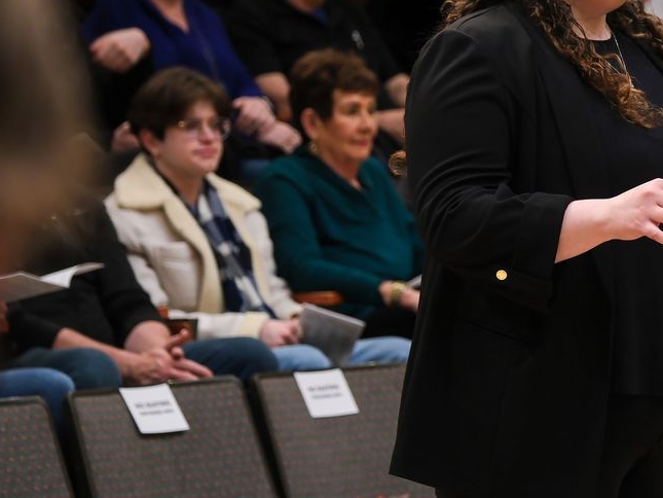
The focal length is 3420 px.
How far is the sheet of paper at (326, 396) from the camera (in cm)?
721.9
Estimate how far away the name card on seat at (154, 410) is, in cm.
675.4
